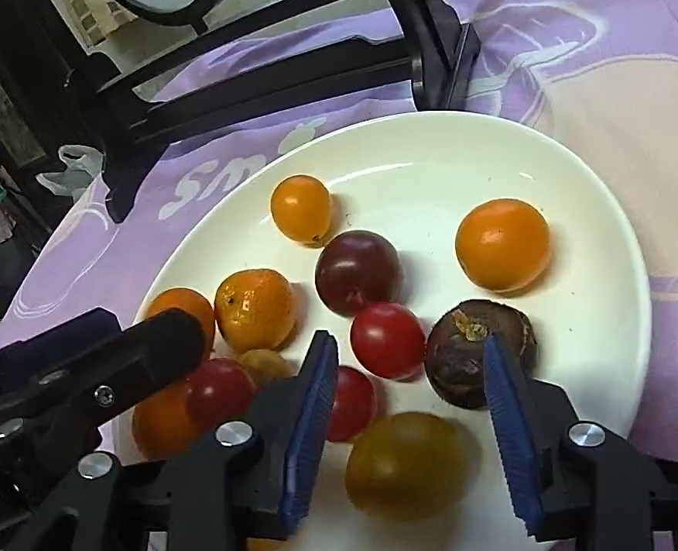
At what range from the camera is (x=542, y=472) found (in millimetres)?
74

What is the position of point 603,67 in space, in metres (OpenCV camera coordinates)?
(0.159, -0.126, 0.237)

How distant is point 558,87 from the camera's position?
0.247m

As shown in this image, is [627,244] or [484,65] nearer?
[627,244]

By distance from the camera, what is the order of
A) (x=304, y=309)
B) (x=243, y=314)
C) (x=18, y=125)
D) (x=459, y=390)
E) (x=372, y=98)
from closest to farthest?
(x=459, y=390), (x=243, y=314), (x=304, y=309), (x=372, y=98), (x=18, y=125)

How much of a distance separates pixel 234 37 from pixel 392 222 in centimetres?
19.3

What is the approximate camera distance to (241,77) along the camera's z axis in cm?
36.0

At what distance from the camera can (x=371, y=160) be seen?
268 millimetres

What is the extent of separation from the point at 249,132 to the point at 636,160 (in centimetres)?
31.2

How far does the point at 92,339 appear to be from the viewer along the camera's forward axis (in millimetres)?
175

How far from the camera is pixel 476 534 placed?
138 millimetres

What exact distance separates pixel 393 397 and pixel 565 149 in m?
0.130

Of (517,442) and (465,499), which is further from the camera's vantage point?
(465,499)

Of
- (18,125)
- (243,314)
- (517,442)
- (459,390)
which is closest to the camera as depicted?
(517,442)

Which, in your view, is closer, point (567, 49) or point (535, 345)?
point (535, 345)

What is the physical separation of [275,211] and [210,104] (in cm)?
18.7

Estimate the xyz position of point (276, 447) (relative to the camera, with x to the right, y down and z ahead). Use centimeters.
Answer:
(-1.2, 3.2, 8.4)

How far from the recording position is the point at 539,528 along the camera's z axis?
0.066 metres

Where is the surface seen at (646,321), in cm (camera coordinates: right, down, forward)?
(9.6, 1.7, 12.8)

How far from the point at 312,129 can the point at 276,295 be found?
0.177m

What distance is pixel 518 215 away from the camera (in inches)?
6.84

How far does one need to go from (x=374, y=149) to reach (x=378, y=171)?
0.044ft

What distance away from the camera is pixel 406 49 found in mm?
288
